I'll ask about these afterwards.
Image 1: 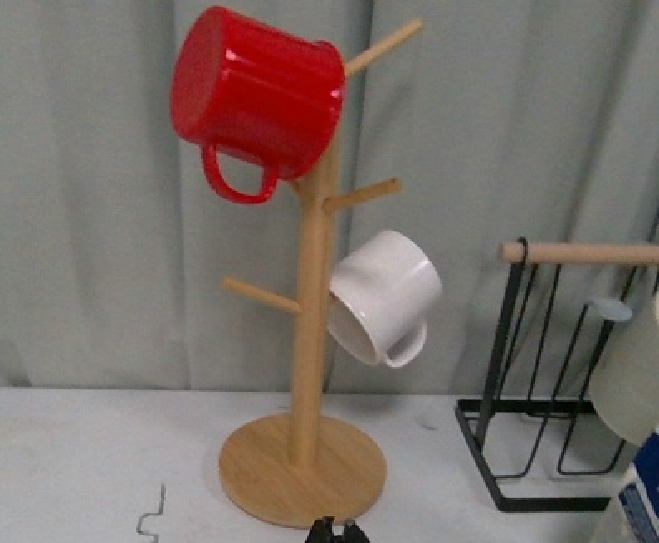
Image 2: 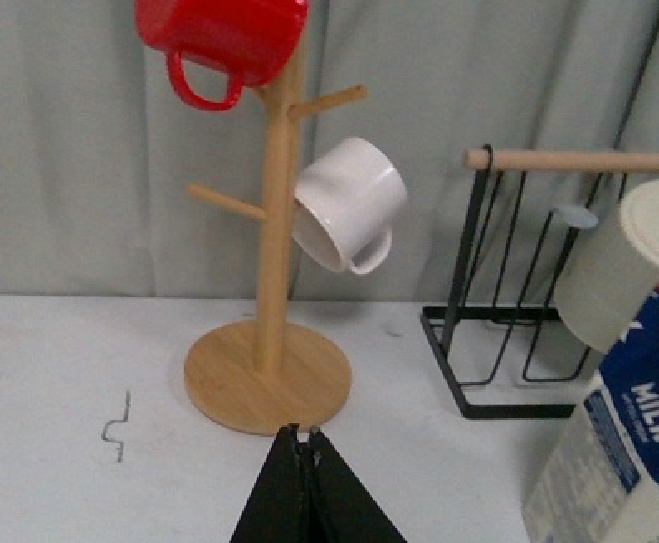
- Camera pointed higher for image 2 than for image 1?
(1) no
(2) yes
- 1
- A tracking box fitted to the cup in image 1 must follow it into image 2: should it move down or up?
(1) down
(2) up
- 2
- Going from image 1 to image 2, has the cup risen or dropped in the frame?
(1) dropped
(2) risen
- 2
